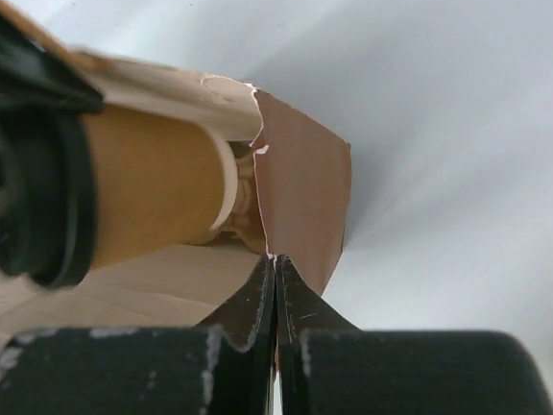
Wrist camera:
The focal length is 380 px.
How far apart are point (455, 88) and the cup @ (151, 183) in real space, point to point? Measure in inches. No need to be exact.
about 12 inches
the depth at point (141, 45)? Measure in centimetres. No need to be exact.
about 44 centimetres
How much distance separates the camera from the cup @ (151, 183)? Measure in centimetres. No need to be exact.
about 16 centimetres
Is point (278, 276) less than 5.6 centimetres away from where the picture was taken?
no
